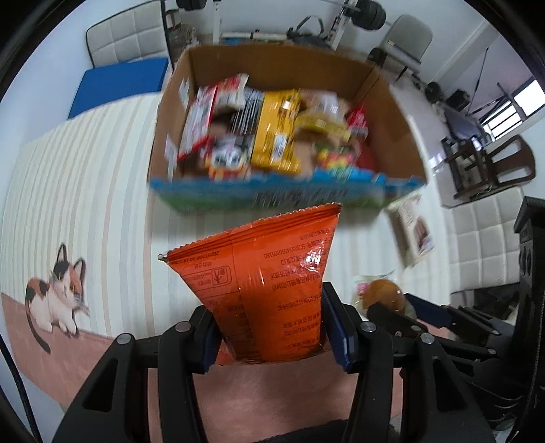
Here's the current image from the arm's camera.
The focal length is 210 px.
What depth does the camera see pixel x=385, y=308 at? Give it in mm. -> About 133 mm.
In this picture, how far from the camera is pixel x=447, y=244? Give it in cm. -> About 34.5 cm.
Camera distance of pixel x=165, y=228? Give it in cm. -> About 27.5 cm.
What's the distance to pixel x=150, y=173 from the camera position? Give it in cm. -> About 17.6 cm.
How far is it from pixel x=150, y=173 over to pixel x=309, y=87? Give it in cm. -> About 33.1 cm.
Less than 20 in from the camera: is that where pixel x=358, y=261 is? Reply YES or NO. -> YES.
